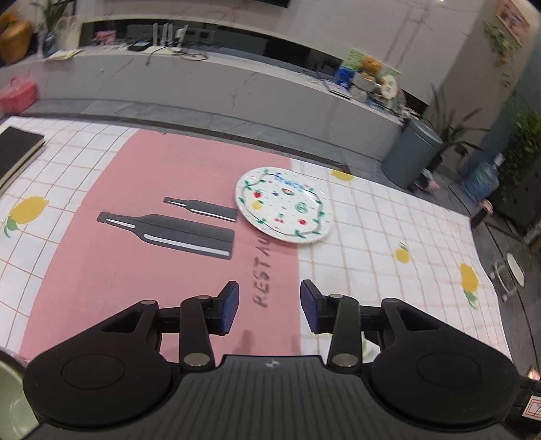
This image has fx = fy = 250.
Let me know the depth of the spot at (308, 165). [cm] About 45.6 cm
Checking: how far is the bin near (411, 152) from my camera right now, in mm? About 1242 mm
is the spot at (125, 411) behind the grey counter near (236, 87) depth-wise No
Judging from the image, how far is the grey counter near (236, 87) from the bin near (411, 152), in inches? About 40.8 in
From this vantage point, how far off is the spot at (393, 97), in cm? About 132.0 cm
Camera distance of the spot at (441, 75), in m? About 1.213 m
